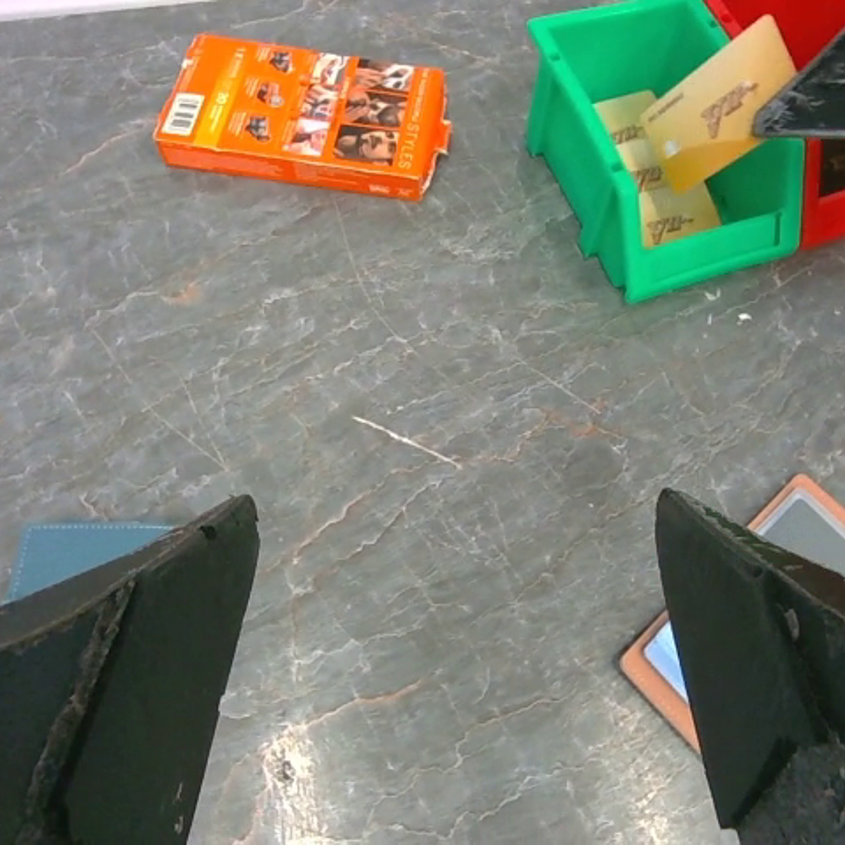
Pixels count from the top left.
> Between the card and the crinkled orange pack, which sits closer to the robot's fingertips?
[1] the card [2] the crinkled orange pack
1
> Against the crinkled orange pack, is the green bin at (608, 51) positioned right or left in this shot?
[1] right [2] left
1
